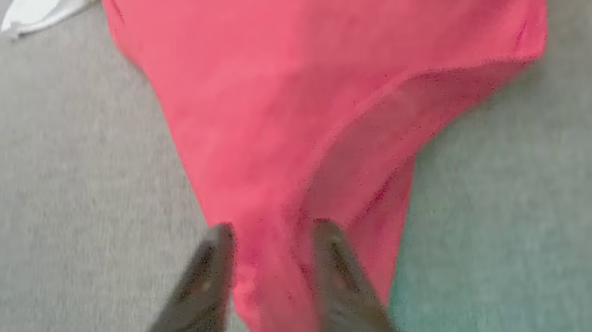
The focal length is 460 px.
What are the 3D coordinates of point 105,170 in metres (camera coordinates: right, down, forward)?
(-0.085, 0.002, 0.201)

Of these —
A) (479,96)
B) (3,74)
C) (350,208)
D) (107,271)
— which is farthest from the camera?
(3,74)

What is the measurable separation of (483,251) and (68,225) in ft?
0.541

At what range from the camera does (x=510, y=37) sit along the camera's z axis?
0.495 ft

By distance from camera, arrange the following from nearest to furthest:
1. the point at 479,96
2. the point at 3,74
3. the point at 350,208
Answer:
the point at 350,208, the point at 479,96, the point at 3,74

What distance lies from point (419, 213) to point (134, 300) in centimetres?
10.8

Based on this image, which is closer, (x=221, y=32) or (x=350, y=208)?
(x=350, y=208)

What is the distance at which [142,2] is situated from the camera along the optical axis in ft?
0.577

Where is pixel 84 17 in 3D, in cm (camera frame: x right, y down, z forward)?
(-12.4, -8.7, 26.7)

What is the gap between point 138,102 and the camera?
0.212 m

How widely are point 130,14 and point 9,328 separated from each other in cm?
14.1

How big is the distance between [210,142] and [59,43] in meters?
0.177

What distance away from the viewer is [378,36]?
144 mm

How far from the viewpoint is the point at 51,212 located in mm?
201

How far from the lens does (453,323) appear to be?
130mm

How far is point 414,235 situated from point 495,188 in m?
0.028

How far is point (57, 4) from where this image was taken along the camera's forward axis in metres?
0.286

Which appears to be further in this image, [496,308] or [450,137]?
[450,137]

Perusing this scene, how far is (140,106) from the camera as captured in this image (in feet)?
0.689

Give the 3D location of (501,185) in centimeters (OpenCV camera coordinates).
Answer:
(6.2, 0.6, 14.2)

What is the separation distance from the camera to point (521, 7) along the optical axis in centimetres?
15.4

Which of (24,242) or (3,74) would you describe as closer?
(24,242)

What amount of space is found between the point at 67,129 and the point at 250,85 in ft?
0.424
